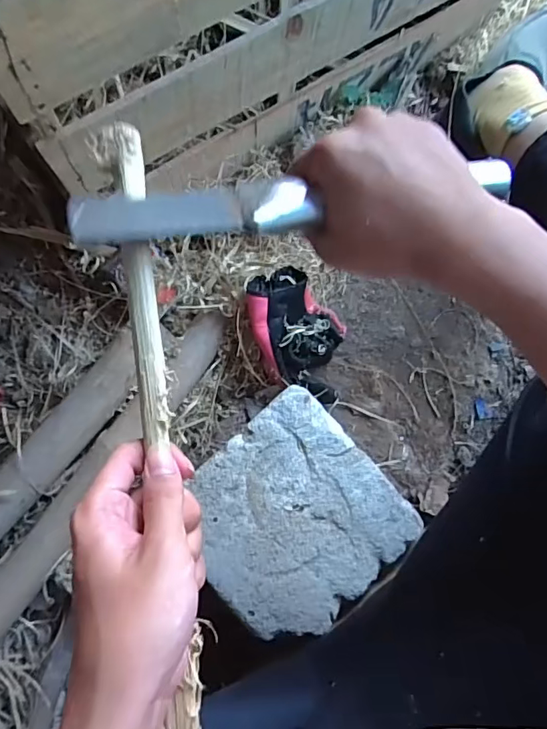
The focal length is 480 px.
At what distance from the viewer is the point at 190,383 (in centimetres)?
55.4

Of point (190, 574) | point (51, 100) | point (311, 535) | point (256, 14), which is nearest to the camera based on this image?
point (190, 574)

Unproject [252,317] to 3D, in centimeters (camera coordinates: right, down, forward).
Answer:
(-2.3, -5.1, 52.4)

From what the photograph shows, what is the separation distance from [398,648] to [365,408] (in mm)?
274

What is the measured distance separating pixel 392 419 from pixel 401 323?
0.121m

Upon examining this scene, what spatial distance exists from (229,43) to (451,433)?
47.2cm

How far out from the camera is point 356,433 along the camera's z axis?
0.586 m

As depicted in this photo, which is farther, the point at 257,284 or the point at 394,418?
the point at 394,418

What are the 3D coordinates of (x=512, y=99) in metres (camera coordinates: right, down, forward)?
(0.269, -0.299, 0.545)

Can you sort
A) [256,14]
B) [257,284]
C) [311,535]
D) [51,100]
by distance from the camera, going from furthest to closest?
[257,284] → [311,535] → [256,14] → [51,100]

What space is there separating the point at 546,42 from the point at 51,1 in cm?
61.5

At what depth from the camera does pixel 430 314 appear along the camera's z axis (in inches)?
23.93

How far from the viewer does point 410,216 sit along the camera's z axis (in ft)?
0.830

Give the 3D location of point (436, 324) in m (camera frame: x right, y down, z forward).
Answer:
(0.205, -0.050, 0.607)

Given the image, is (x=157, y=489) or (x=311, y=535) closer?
(x=157, y=489)

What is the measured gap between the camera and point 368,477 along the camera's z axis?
1.569ft

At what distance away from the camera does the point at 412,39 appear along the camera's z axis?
0.582 metres

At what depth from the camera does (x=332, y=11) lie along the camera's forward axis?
0.434m

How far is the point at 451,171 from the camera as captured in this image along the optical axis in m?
0.257

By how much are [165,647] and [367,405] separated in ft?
1.352

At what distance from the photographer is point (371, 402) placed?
59.0 cm

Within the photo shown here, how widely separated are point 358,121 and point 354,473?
12.71 inches

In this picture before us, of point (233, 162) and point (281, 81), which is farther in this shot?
point (233, 162)
